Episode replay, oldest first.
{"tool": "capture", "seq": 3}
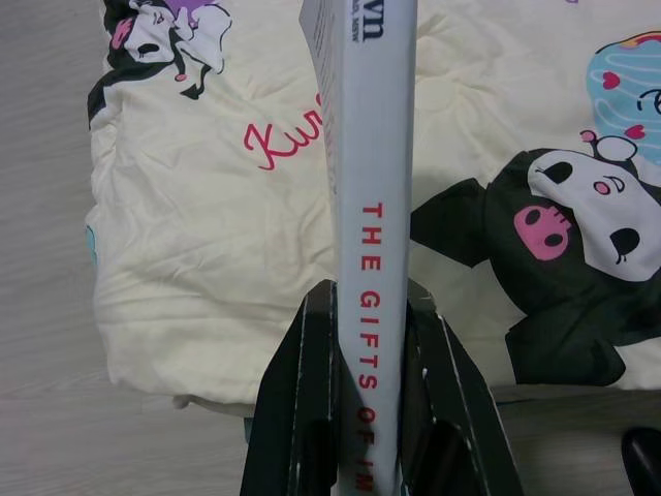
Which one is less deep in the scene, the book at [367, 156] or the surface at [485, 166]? The book at [367, 156]
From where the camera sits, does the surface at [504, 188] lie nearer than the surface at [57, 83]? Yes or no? Yes
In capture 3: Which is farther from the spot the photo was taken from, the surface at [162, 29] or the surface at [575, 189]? The surface at [162, 29]
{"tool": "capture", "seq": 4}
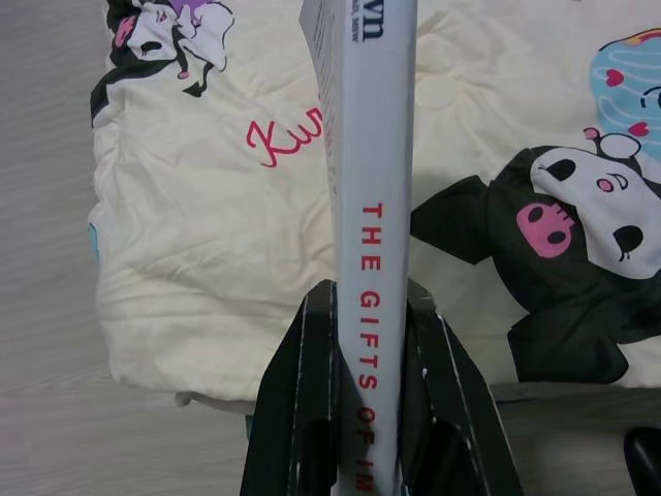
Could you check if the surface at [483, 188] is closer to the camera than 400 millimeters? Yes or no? Yes
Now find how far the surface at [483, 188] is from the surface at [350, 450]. Approximately 267 millimeters
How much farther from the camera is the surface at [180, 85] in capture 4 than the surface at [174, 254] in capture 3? 54 millimeters
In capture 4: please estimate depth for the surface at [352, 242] Approximately 71 millimeters
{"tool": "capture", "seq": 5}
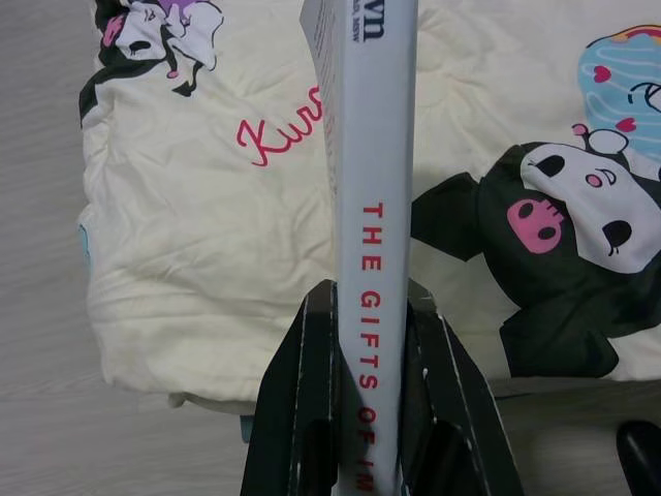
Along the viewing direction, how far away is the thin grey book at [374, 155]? Approximately 70 millimeters
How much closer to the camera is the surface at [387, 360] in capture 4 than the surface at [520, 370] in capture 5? 213 millimeters
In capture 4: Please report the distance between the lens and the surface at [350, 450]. Approximately 78 millimeters
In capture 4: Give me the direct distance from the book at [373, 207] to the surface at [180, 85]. Approximately 377 millimeters
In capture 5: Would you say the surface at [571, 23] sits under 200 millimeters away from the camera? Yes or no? No
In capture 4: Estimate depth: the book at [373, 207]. Approximately 70 millimeters
